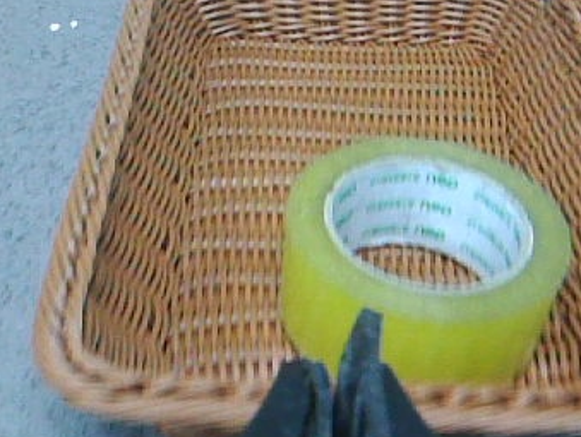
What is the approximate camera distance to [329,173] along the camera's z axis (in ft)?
1.108

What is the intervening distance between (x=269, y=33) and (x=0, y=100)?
0.520 feet

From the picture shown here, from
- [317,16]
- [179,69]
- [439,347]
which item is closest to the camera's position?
[439,347]

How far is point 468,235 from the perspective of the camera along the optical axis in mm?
357

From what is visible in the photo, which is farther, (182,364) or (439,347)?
(182,364)

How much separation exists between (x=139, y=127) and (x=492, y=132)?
0.632 feet

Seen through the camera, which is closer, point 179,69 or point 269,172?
point 269,172

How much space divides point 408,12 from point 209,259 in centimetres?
22.7

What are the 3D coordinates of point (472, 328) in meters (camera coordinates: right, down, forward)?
(0.062, 0.037, 0.281)

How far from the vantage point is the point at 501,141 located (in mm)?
451

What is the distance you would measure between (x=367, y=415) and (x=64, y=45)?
0.464m

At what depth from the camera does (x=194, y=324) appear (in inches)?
13.65

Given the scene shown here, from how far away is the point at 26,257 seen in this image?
1.277 ft

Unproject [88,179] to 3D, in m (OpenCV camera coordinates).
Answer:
(-0.077, -0.015, 0.330)

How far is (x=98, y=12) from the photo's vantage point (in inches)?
21.63

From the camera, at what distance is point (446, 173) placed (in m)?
0.349

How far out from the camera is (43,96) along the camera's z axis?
479 mm

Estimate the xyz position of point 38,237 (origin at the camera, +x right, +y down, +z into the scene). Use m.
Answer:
(-0.116, 0.009, 0.398)

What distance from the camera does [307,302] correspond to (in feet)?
1.002

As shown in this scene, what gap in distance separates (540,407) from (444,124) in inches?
9.07

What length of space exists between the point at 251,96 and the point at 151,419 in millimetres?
253

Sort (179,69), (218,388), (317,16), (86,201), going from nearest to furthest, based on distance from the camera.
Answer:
(218,388)
(86,201)
(179,69)
(317,16)

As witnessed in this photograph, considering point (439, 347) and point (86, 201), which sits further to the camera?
point (86, 201)
